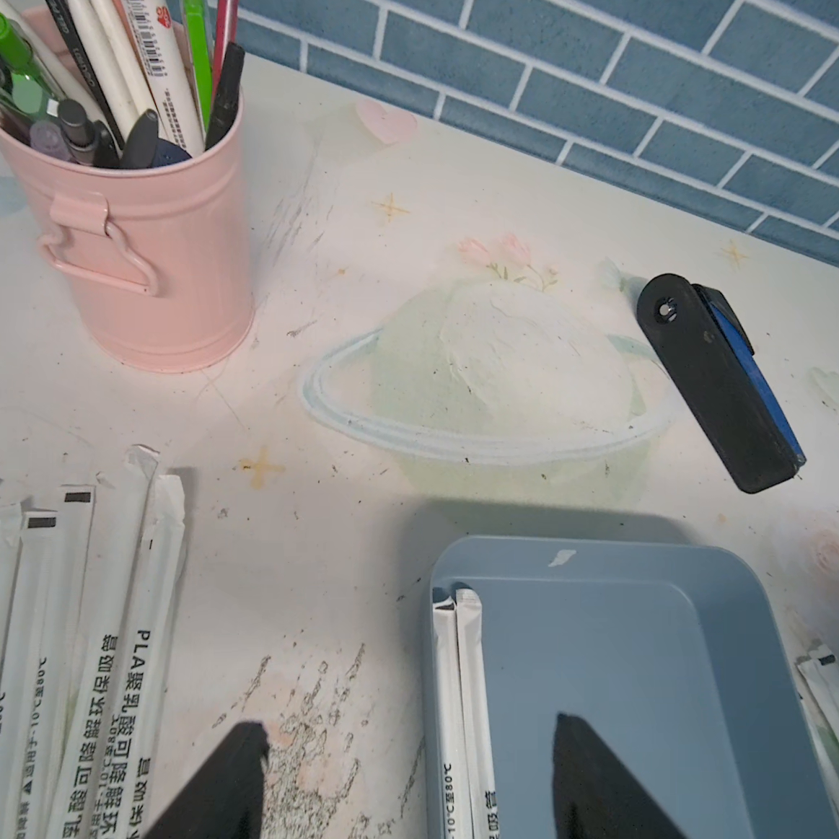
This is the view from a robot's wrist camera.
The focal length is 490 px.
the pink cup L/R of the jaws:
left
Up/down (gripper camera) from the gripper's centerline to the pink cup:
up
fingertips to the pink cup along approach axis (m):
0.144
